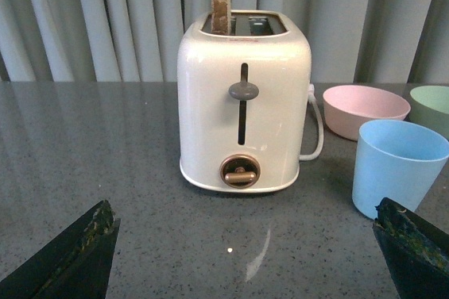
Question: Which way must you shift to be aligned with the toaster: left or right?
Answer: Right.

Question: Left of the end effector or right of it, where's the blue cup?
Answer: Right.

Question: Is the green bowl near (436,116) at a distance of less than 0.19 m from the tips of the gripper fingers?
Answer: Nope.

Question: What is the forward (approach-axis) distance from the jaw tips to the toaster? In m, please. No need to be exact.
Answer: Around 0.18 m.

